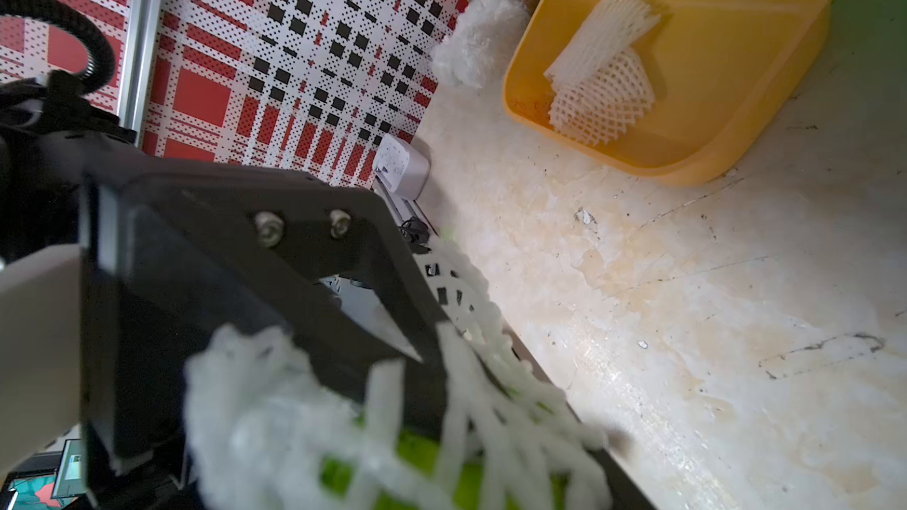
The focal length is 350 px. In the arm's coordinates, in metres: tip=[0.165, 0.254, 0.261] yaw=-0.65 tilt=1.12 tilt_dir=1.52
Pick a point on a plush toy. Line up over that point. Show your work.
Plush toy: pixel (471, 59)
Where the gripper would land: (713, 429)
Offset right in the image ≈ -0.122 m
Offset up in the image ≈ 0.358 m
Image right, in the arm's axes = (cos(yaw), sin(yaw)) = (cos(-0.65), sin(-0.65)) = (0.796, -0.605)
Image up, in the arm's axes = (-sin(yaw), cos(yaw)) = (0.605, 0.796)
Move = offset right * image right + offset up * image up = -0.122 * (0.796, -0.605) + 0.358 * (0.605, 0.796) = (0.119, 0.359) m
Target = tip + move = (0.165, 0.254) + (0.119, 0.359) = (0.284, 0.613) m
Distance to move = sqrt(0.119^2 + 0.359^2) = 0.378 m
Lined up before the move (within 0.02 m)? 0.378 >= 0.02, so no
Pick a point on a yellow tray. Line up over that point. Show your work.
Yellow tray: pixel (730, 49)
Where the gripper would land: (713, 429)
Offset right in the image ≈ 0.077 m
Offset up in the image ≈ 0.264 m
Image right, in the arm's axes = (cos(yaw), sin(yaw)) = (cos(-0.65), sin(-0.65)) = (0.796, -0.605)
Image up, in the arm's axes = (-sin(yaw), cos(yaw)) = (0.605, 0.796)
Move = offset right * image right + offset up * image up = 0.077 * (0.796, -0.605) + 0.264 * (0.605, 0.796) = (0.221, 0.164) m
Target = tip + move = (0.165, 0.254) + (0.221, 0.164) = (0.386, 0.418) m
Distance to move = sqrt(0.221^2 + 0.164^2) = 0.275 m
Lined up before the move (within 0.02 m)? 0.275 >= 0.02, so no
